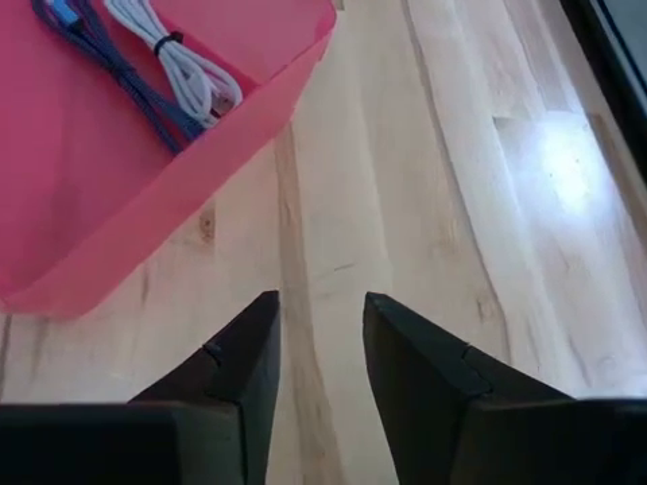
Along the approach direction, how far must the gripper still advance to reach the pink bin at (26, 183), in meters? 0.108 m
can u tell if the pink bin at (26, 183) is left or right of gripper left
